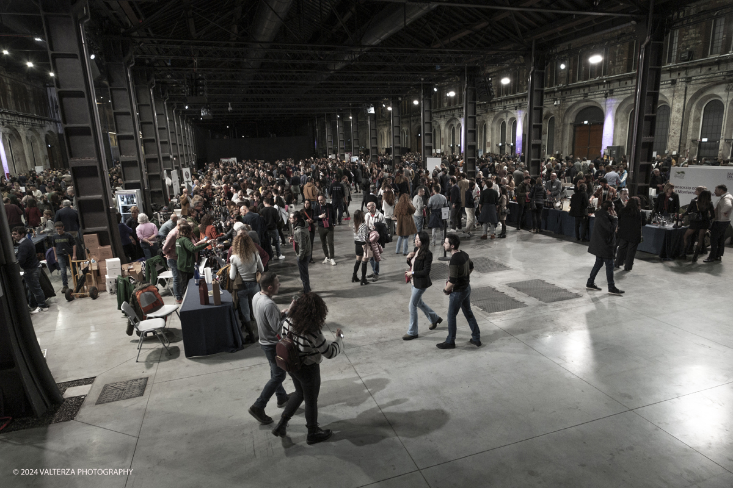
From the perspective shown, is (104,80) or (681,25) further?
(104,80)

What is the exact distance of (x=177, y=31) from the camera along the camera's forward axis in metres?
18.8

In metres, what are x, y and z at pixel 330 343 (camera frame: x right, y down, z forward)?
(-0.33, 0.91, 4.00)

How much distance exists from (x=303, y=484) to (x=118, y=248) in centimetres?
857

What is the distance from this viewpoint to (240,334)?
6.32 m

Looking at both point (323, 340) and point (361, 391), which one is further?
point (361, 391)

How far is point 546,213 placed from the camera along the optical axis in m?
13.4

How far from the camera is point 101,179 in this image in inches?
389

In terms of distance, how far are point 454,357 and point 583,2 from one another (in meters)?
13.2

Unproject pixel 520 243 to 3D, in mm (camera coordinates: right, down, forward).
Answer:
(4370, -26, 12305)

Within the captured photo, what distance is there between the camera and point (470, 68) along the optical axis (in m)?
21.1

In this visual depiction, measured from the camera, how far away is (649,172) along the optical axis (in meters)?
13.3

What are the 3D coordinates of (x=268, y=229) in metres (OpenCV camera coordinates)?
(-2.38, -0.36, 10.55)

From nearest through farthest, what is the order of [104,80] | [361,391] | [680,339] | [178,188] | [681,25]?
[361,391], [680,339], [681,25], [104,80], [178,188]

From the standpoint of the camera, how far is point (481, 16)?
15672 millimetres

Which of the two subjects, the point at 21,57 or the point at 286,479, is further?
the point at 21,57

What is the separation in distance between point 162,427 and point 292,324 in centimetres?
205

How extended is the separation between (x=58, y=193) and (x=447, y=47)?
1595cm

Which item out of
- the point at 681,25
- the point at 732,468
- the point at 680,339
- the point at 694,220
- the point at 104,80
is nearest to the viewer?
the point at 732,468

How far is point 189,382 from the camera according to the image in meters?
5.46

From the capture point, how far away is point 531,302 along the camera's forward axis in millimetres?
7762

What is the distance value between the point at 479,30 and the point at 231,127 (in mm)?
54803

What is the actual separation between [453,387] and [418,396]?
462 millimetres
